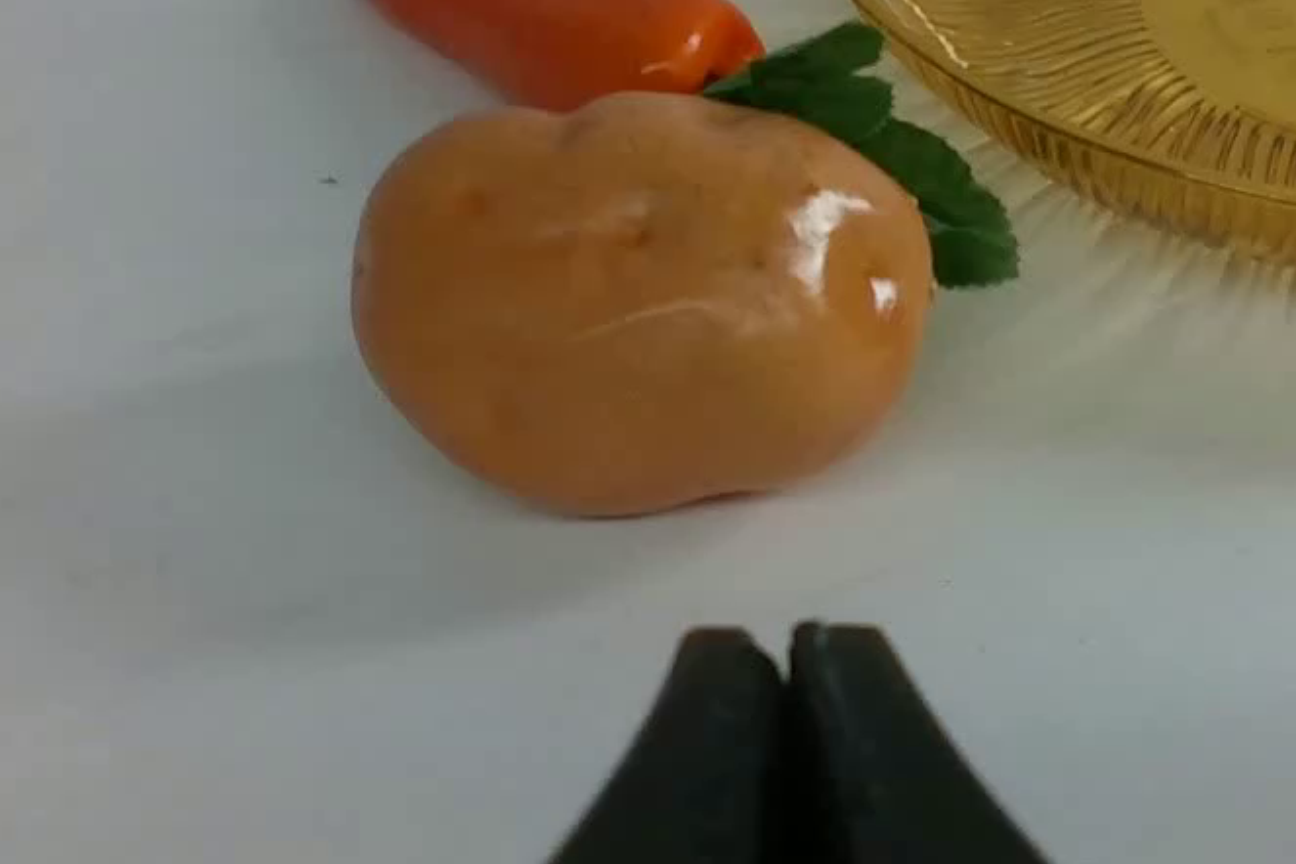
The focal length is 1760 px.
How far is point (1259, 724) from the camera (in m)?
0.256
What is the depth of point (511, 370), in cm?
25.9
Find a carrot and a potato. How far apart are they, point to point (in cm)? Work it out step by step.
Carrot: at (573, 26), depth ≈ 35.2 cm
Potato: at (644, 280), depth ≈ 25.6 cm
Difference across the image ≈ 5.6 cm
Depth difference = 35.2 - 25.6 = 9.6 cm
Total distance = √(difference across the image² + depth difference²) = √(5.6² + 9.6²) = 11.1 cm
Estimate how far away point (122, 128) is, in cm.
39.2
